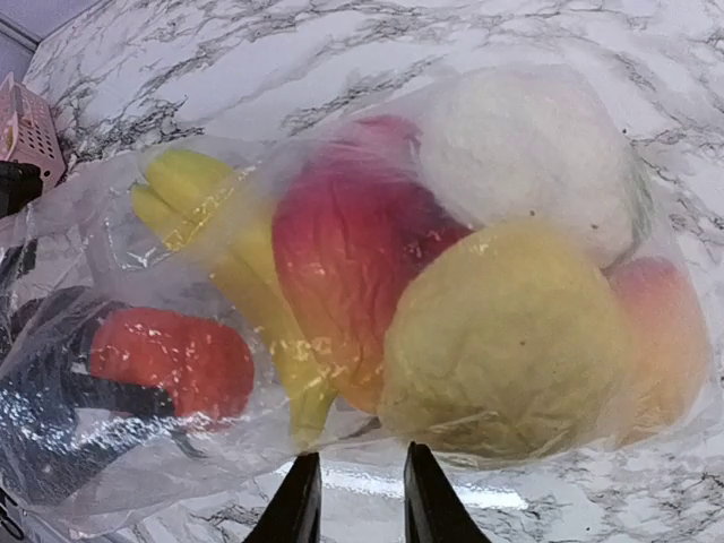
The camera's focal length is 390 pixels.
### What is the true 3D distance from the point at (533, 485) to the point at (440, 48) in mm? Number only.
305

### Can you tell me which is farther away, the point at (75, 35) or the point at (333, 59)?
point at (75, 35)

### Which one is less deep in the scene, the point at (440, 48) or the point at (533, 485)?
point at (533, 485)

### Checking: how far is the point at (55, 105) from my camera right now in mm? Number only.
413

### camera to the point at (578, 482) distance pls
[mm] Number only.
185

